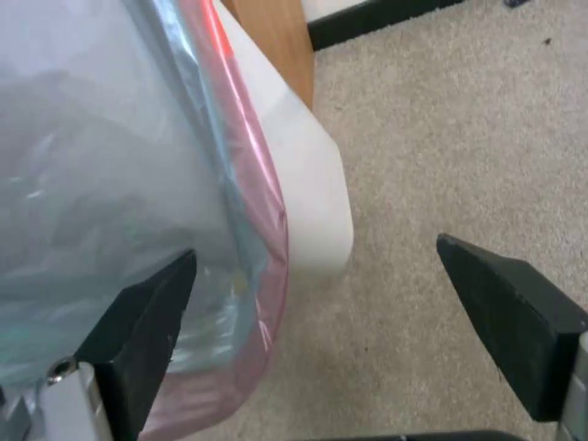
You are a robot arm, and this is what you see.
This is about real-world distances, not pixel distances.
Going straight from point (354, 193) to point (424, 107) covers 18.6 cm.
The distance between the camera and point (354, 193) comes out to 51.6 cm.
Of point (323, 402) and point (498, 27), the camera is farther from point (498, 27).
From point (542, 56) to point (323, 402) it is 57.1 cm.
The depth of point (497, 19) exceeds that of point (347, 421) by 21.3 cm.
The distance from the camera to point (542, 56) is 51.3 cm.
